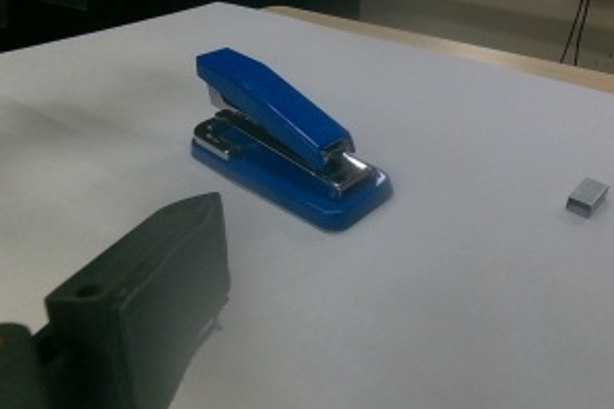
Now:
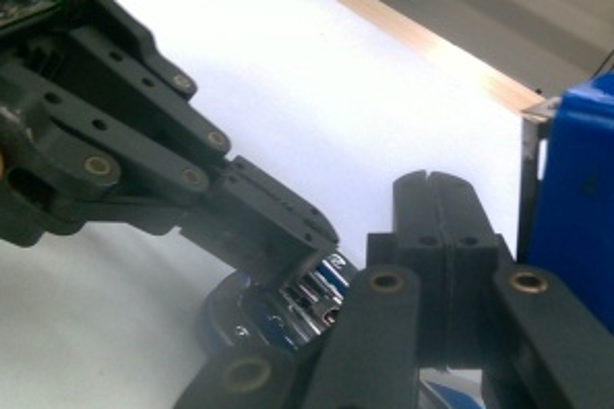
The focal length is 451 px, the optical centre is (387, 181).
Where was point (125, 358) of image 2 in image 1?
[155, 166]
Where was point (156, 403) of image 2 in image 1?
[172, 176]
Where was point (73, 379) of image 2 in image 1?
[132, 173]
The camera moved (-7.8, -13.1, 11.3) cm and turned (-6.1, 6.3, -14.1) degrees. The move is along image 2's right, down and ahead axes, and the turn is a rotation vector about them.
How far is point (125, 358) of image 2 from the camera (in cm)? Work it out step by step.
In image 1: (155, 166)
Lens distortion: small
Corrected for the turn = (155, 166) rotated by (6.1, -6.3, 14.1) degrees = (102, 48)
Shift in y = 48 - 358 = -310 px
Pixels from centre = 48 - 181 = -133 px
Depth = (focal length * move down - pixels from centre * move ahead) / shift = (451 * (-13.1) - (-133) * 11.3) / (-310) = (-5908.1 - (-1502.9)) / (-310) = -4405.2 / (-310) = 14.2 cm
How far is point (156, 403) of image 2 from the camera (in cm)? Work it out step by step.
In image 1: (172, 176)
Lens distortion: small
Corrected for the turn = (172, 176) rotated by (6.1, -6.3, 14.1) degrees = (119, 64)
Shift in y = 64 - 403 = -339 px
Pixels from centre = 64 - 181 = -117 px
Depth = (focal length * move down - pixels from centre * move ahead) / shift = (451 * (-13.1) - (-117) * 11.3) / (-339) = (-5908.1 - (-1322.1)) / (-339) = -4586 / (-339) = 13.5 cm
